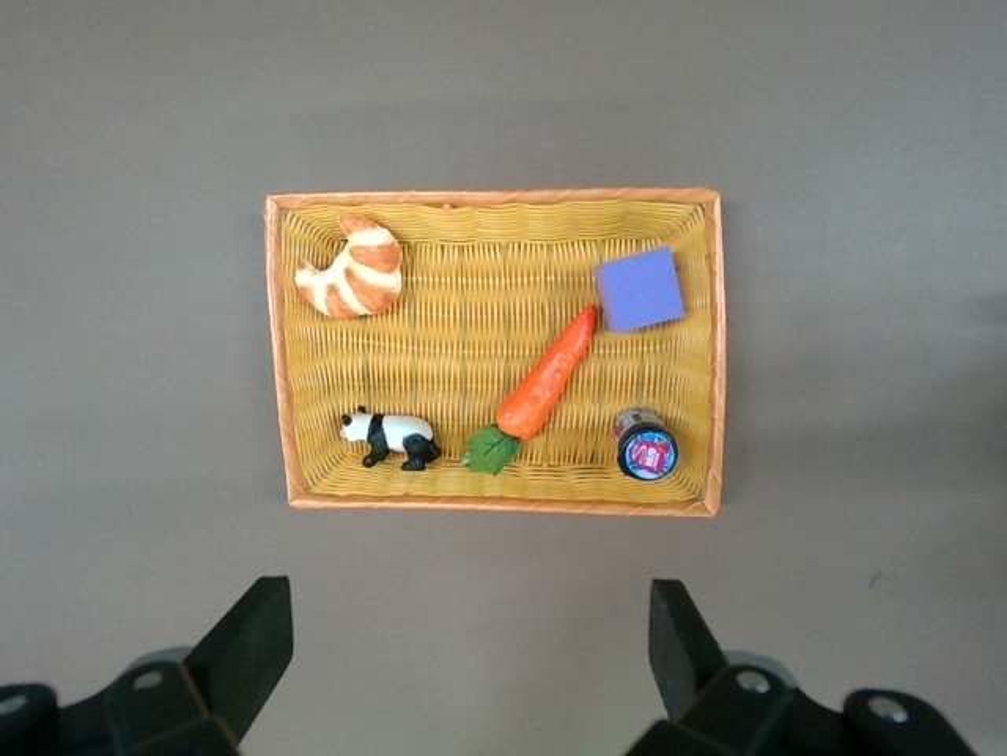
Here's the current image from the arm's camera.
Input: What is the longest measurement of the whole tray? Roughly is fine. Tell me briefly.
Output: The maximum extent of the whole tray is roughly 398 millimeters.
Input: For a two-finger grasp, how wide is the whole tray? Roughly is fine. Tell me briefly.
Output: The physical width of the whole tray comes out to 279 millimeters.
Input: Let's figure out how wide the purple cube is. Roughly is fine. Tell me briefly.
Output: The breadth of the purple cube is about 64 millimeters.
